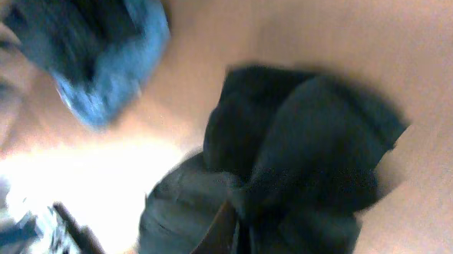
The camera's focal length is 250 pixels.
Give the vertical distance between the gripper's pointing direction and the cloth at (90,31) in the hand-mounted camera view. Up: 2.7 centimeters.
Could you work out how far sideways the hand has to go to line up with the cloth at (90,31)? Left: 25.9 centimeters.
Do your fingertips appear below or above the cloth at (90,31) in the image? Below.
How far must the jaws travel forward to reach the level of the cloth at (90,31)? 36.3 centimeters.
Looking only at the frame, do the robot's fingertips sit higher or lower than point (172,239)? Higher.
